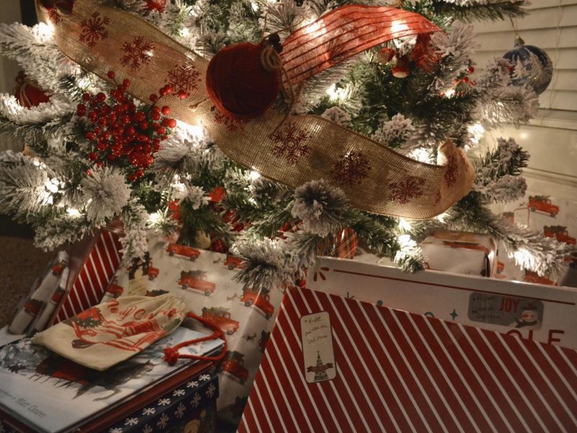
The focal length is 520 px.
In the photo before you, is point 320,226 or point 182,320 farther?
point 182,320

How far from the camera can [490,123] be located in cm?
101

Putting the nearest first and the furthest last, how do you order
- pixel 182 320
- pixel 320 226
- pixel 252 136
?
pixel 320 226 < pixel 252 136 < pixel 182 320

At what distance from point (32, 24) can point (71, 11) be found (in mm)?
1964

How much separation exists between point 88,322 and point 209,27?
1.90 feet

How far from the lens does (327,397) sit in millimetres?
801

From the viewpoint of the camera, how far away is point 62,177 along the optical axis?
87 cm

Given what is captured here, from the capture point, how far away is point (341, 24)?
774 millimetres

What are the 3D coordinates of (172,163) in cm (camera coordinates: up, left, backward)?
(8, 18, -80)

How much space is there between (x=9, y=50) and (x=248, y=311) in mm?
646

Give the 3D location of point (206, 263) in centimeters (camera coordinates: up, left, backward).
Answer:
(-10, 18, -111)

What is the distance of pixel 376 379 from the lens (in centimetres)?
78

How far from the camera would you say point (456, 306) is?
806 mm

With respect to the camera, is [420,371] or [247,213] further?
[247,213]

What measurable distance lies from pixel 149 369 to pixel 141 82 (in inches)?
19.1

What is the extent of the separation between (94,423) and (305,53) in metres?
0.62

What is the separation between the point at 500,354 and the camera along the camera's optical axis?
2.37 ft

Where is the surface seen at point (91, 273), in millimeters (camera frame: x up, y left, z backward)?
(-134, 468, -1220)

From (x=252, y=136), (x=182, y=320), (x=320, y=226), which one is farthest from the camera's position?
(x=182, y=320)

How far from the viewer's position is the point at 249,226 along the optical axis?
102 centimetres

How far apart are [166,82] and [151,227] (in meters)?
0.29

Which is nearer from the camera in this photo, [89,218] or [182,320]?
[89,218]

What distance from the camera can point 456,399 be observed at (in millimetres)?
733
